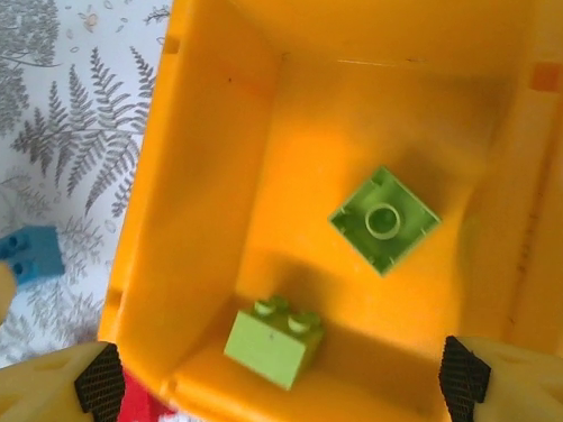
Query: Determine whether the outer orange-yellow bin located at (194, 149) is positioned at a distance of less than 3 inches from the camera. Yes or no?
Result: No
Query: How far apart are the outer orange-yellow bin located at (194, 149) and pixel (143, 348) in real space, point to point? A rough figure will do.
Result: Approximately 3 inches.
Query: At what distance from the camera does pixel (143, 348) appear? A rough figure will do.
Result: Close to 6 inches.
